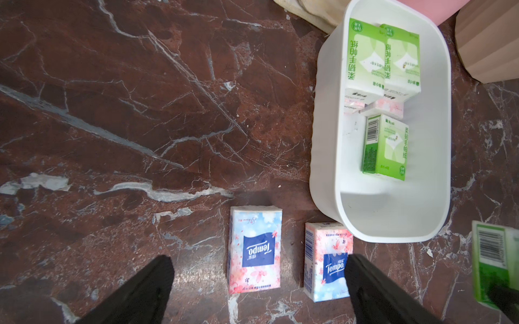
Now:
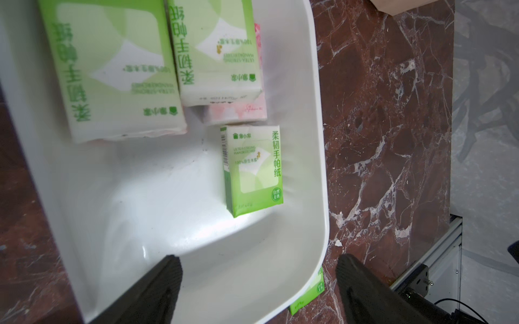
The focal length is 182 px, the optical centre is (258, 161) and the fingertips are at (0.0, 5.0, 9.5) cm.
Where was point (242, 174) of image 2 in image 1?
[386, 145]
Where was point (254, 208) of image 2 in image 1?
[388, 172]
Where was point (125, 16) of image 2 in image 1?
[375, 42]
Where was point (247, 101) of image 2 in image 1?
[398, 101]
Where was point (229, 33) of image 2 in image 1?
[409, 60]
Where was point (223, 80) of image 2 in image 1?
[403, 80]
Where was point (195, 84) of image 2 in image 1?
[390, 79]
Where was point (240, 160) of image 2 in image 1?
[386, 136]
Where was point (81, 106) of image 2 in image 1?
[352, 73]
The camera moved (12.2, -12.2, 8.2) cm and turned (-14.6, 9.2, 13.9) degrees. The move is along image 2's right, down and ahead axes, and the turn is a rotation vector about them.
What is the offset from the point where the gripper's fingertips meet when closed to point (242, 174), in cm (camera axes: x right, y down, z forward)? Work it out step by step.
Match in image 1: (386, 145)
Lens distortion: small
Corrected for the turn = (386, 145) rotated by (14.6, -9.2, -13.9) degrees = (341, 73)
Parallax in y = 73 - 174 = -101 px
Pixels from centre = 73 - 161 = -88 px
Depth = (focal length * move down - pixels from centre * move ahead) / parallax = (182 * (-12.2) - (-88) * 8.2) / (-101) = (-2220.4 - (-721.6)) / (-101) = -1498.8 / (-101) = 14.8 cm
Right of the camera = (x - centre x) * depth / focal length = (242 - 258) * 14.8 / 182 = -1.3 cm
Down from the camera = (y - centre y) * depth / focal length = (174 - 161) * 14.8 / 182 = 1.1 cm
Offset = (right, down, depth) - fingertips = (-1.3, 1.1, 14.8) - (0.0, 5.0, 9.5) = (-1.3, -3.9, 5.3) cm
Between the fingers? no
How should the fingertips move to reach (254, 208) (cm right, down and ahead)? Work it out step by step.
Match in image 1: (388, 172)
Lens distortion: small
Corrected for the turn = (388, 172) rotated by (14.6, -9.2, -13.9) degrees = (346, 100)
Parallax in y = 100 - 208 = -108 px
Pixels from centre = 100 - 161 = -61 px
Depth = (focal length * move down - pixels from centre * move ahead) / parallax = (182 * (-12.2) - (-61) * 8.2) / (-108) = (-2220.4 - (-500.2)) / (-108) = -1720.2 / (-108) = 15.9 cm
Right of the camera ~ -0.3 cm
Down from the camera ~ 3.8 cm
Offset = (right, down, depth) - fingertips = (-0.3, 3.8, 15.9) - (0.0, 5.0, 9.5) = (-0.3, -1.2, 6.4) cm
Between the fingers? no
